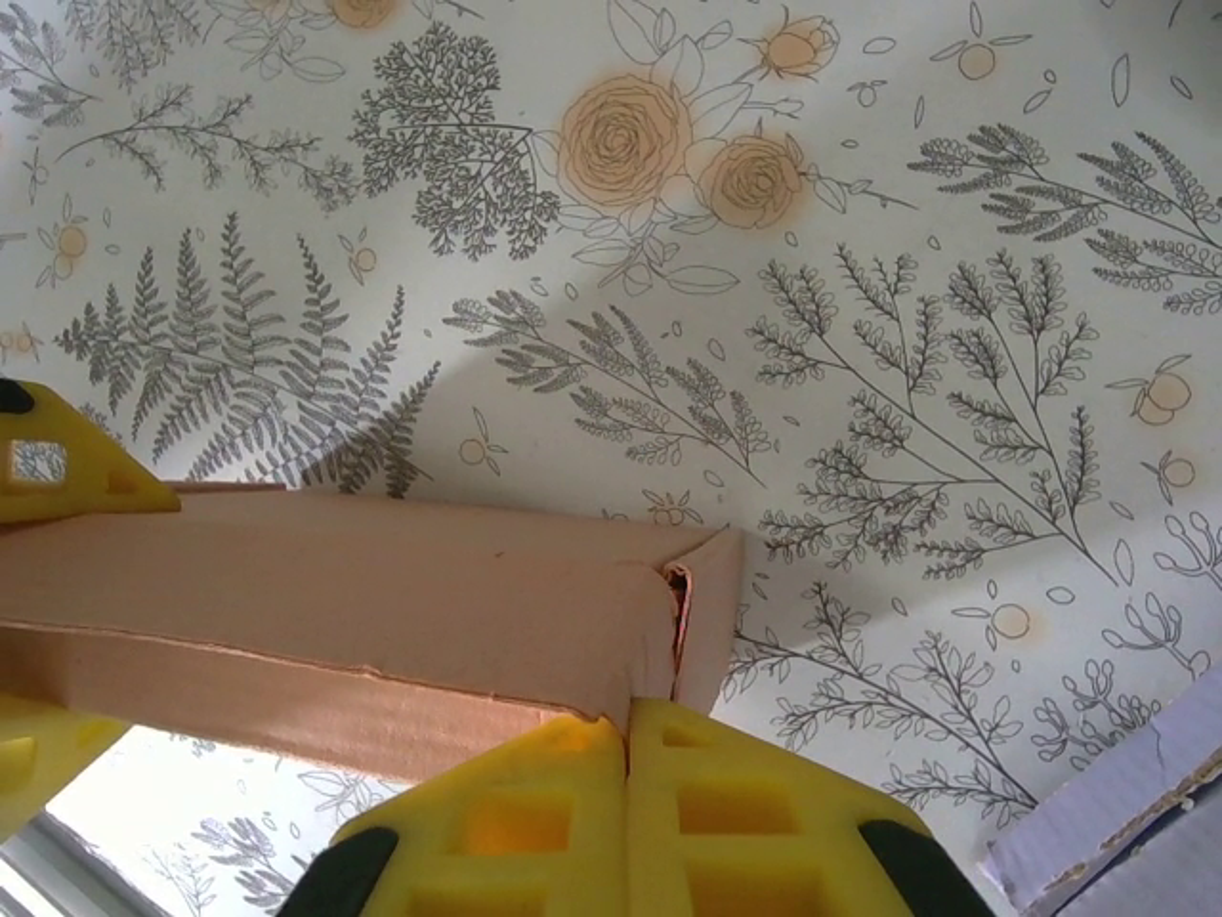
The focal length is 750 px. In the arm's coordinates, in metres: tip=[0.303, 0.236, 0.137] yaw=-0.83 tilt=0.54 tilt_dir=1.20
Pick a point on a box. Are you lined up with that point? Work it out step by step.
Box: pixel (375, 635)
Where the gripper would land: (725, 606)
Error right in the picture: about -0.033 m
Error up in the picture: about 0.013 m (measured parallel to the ground, though from here the point appears below the landing spot)
Picture right, in the arm's axes = (cos(yaw), sin(yaw)) = (cos(-0.83), sin(-0.83)) = (0.675, -0.738)
Picture up, in the arm's axes = (-sin(yaw), cos(yaw)) = (0.738, 0.675)
Move = error right * picture right + error up * picture up = -0.033 * (0.675, -0.738) + 0.013 * (0.738, 0.675) = (-0.013, 0.033) m
Target = tip + move = (0.303, 0.236) + (-0.013, 0.033) = (0.290, 0.269) m
Distance to move = sqrt((-0.013)^2 + 0.033^2) = 0.035 m
Lined up (within 0.02 m)? 0.035 >= 0.02, so no
